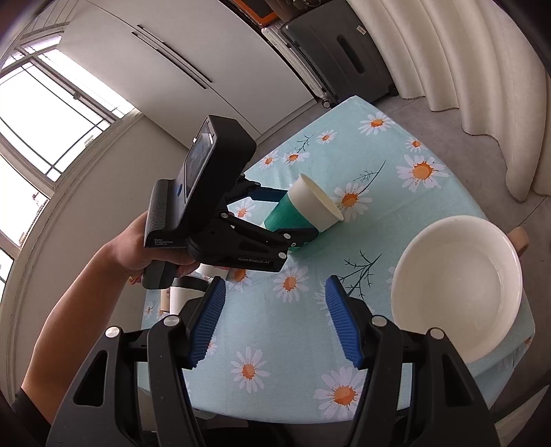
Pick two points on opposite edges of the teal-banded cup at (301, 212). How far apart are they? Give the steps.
Actual size ~ 5.9 cm
Endpoints: (282, 198), (323, 230)
Size in pixels = sqrt((323 - 282)**2 + (230 - 198)**2) = 52 px
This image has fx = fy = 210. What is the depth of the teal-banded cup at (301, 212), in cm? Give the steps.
Depth = focal length * actual size / size in pixels = 210 * 5.9 / 52 = 23.8 cm
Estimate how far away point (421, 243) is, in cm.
12.1
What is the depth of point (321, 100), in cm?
131.3
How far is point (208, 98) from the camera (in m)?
1.244
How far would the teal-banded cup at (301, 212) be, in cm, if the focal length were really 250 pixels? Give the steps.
Depth = focal length * actual size / size in pixels = 250 * 5.9 / 52 = 28.4 cm
